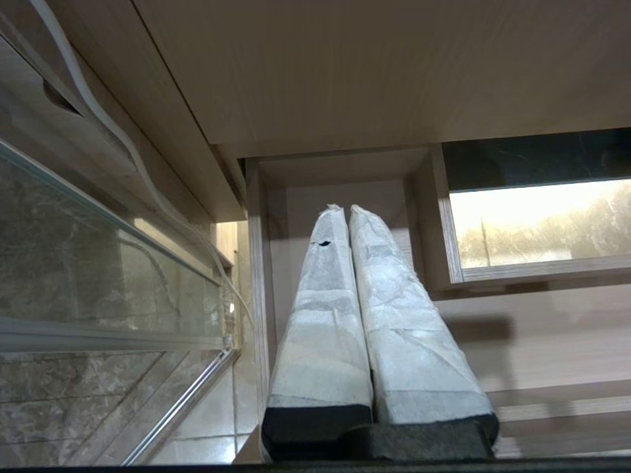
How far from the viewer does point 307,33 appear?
32.2cm

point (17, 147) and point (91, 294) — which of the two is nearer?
point (17, 147)

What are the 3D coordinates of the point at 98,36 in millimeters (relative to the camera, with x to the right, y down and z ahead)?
(-155, -143, 304)

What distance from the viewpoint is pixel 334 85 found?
15.54 inches

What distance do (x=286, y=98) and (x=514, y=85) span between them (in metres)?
0.225

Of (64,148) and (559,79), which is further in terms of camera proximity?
(559,79)

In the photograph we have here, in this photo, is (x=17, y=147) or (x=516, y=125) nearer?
(x=17, y=147)

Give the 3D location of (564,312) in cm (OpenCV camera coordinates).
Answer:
(39.4, 12.1, 68.0)

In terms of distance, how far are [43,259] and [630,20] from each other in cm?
49.5

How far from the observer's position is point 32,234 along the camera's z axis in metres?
0.312

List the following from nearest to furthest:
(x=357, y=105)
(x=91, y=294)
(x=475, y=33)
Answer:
(x=475, y=33), (x=91, y=294), (x=357, y=105)

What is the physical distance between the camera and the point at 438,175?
2.000ft

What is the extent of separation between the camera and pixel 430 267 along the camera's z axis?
2.170 ft

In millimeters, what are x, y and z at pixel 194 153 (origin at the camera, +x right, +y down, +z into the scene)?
(-143, -97, 499)

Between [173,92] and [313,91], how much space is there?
127 millimetres

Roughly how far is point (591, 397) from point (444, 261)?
25.1cm

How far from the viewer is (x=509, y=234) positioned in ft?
2.447

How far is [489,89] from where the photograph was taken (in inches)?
16.85

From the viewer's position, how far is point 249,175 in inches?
23.75

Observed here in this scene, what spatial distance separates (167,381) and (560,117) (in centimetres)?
80.4

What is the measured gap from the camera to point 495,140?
0.797 meters

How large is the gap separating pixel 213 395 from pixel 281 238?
39.9cm

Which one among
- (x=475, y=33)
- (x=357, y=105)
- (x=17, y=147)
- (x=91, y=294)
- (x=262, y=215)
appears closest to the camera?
(x=17, y=147)
